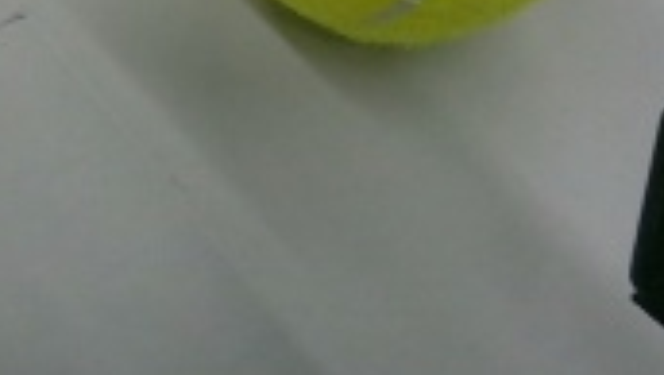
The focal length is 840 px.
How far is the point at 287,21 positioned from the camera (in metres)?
0.160

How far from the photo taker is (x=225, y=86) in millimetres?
151

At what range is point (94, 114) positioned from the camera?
141 mm

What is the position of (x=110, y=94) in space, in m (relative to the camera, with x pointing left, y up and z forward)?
(0.039, 0.016, 0.143)

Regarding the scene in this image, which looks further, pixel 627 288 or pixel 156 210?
pixel 627 288

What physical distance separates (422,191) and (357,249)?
0.017 m

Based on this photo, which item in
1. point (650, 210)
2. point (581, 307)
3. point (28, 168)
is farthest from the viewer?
point (581, 307)

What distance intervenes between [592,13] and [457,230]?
2.38 inches

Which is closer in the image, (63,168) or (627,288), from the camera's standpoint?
(63,168)

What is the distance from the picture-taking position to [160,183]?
14.0 centimetres

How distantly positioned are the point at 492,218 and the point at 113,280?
0.221 feet

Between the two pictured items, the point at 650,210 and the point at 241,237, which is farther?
the point at 241,237

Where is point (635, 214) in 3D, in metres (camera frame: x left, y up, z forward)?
(-0.053, -0.004, 0.168)

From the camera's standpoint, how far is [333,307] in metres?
0.143

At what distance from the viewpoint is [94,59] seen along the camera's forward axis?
14.5 centimetres

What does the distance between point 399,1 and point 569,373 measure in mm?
68

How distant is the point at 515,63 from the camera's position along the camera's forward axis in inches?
6.78

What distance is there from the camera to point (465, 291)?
15.1 centimetres

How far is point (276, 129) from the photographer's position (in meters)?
0.151

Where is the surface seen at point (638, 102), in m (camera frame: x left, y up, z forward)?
(-0.058, 0.017, 0.178)

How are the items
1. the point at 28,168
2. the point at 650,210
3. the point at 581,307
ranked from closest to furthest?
the point at 650,210, the point at 28,168, the point at 581,307

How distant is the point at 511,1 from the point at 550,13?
2.05 inches

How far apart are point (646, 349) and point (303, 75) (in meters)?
0.073
